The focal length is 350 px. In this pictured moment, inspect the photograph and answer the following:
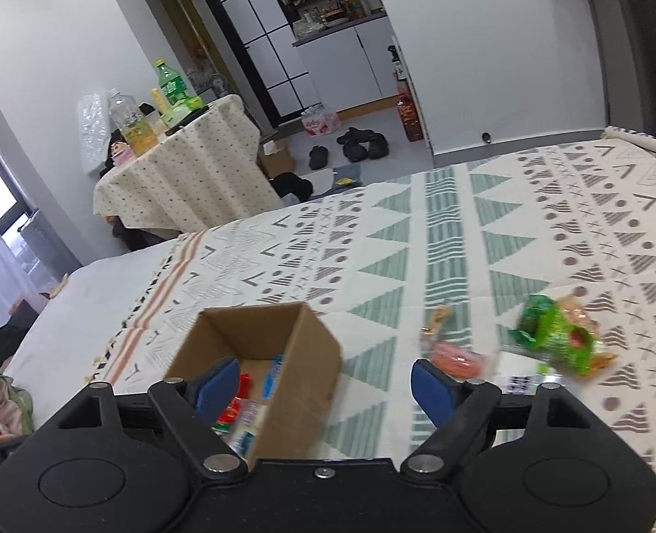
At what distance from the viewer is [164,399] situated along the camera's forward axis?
3.04 inches

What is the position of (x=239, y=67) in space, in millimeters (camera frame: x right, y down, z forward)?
(-849, -1952, 2904)

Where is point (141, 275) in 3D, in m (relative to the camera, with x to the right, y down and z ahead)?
(-0.489, 0.021, 0.820)

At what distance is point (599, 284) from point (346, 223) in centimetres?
42.9

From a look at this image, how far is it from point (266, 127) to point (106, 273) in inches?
107.86

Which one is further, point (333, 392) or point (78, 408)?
point (333, 392)

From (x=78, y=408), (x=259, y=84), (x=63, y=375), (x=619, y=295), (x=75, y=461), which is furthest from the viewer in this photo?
(x=259, y=84)

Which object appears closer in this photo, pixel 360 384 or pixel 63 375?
pixel 360 384

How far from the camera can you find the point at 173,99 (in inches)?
37.70

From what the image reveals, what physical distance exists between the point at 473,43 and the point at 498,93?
250 mm

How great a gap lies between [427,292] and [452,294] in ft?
0.11

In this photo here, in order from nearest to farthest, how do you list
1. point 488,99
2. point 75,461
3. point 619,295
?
point 75,461
point 619,295
point 488,99

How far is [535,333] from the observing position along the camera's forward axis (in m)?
0.27

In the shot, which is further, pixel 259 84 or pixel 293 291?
pixel 259 84

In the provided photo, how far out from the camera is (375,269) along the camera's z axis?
488 mm

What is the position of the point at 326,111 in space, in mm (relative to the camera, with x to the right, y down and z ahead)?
(-10, -1203, 2499)

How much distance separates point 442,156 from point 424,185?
107.3 cm

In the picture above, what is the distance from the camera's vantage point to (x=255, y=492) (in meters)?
0.05

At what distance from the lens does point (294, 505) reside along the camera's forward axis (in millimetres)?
45

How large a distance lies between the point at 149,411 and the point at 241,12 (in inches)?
138.70

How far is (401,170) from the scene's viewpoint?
166.6 cm

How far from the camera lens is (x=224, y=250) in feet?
2.42

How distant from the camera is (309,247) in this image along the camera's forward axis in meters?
0.61
